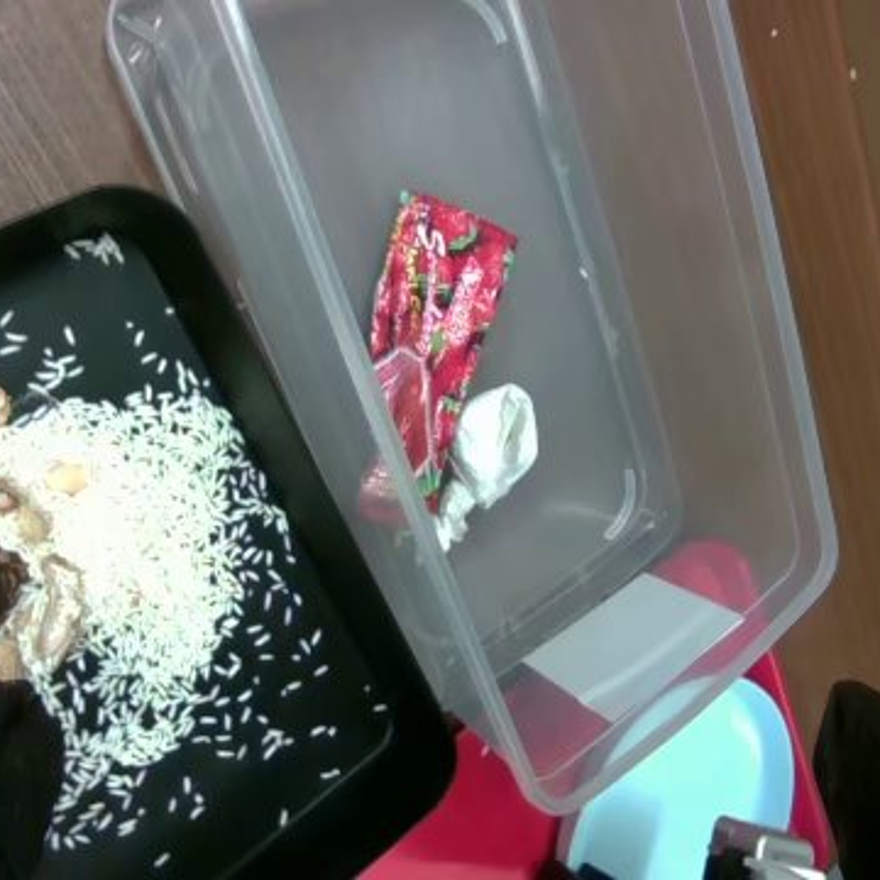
Along the gripper's forward direction, how far do the fingertips have left to the red wrapper at <451, 248> in cm?
=> about 26.4 cm
